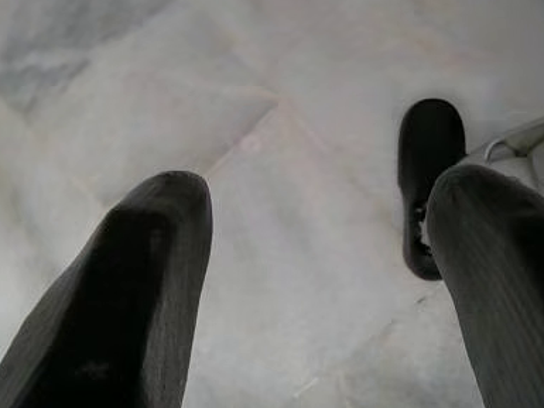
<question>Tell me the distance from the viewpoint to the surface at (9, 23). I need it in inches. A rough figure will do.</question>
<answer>approx. 29 inches</answer>
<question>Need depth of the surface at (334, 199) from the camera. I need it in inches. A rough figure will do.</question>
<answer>approx. 26 inches</answer>
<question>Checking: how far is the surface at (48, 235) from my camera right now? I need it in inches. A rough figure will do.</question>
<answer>approx. 29 inches</answer>
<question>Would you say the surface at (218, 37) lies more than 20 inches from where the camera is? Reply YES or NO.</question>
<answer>YES</answer>
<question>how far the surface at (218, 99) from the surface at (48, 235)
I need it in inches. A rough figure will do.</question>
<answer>approx. 11 inches</answer>
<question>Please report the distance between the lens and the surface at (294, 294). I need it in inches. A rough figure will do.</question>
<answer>approx. 27 inches</answer>
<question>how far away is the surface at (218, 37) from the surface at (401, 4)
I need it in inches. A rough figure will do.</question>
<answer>approx. 9 inches</answer>
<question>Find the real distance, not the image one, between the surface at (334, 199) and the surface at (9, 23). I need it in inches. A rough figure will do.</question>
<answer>approx. 19 inches</answer>
